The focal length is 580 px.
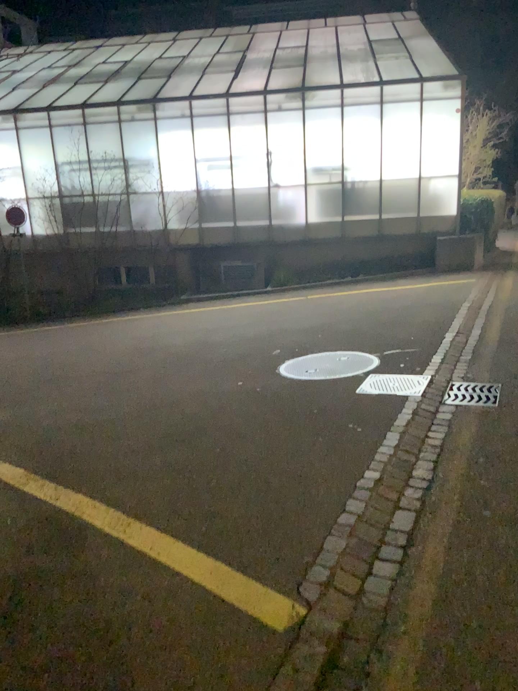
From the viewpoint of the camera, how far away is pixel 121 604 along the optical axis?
7.40 ft

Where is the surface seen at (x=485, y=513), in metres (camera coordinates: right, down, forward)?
(1.10, 0.84, 2.77)

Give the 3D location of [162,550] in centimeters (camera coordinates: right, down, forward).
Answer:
(-44, 96, 261)

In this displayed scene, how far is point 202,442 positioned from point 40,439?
1.33m

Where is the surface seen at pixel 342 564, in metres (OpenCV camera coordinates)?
(0.36, 0.96, 2.44)

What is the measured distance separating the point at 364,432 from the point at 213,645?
203 centimetres

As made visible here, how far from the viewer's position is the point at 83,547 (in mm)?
2691

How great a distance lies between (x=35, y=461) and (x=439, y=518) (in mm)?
2620

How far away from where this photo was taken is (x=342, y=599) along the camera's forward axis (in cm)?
224

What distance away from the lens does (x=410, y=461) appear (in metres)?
3.35

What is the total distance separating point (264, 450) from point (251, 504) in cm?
69

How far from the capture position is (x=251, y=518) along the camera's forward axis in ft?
9.27

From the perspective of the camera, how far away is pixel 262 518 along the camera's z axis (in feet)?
9.23

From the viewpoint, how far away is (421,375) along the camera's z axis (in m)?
4.89

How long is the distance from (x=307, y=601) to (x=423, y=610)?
1.42 ft

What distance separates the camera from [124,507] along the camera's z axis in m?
3.07

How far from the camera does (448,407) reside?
419cm
